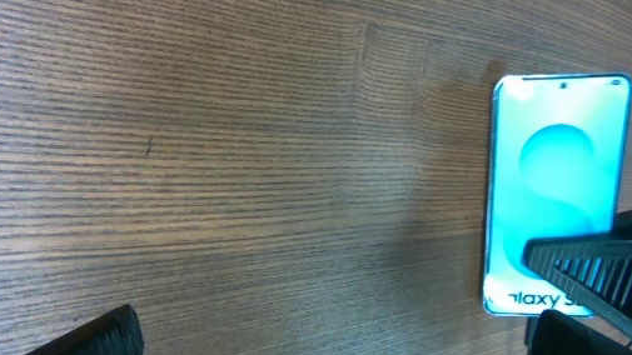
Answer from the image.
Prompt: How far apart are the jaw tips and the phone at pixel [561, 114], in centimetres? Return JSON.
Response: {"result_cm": 17.8}

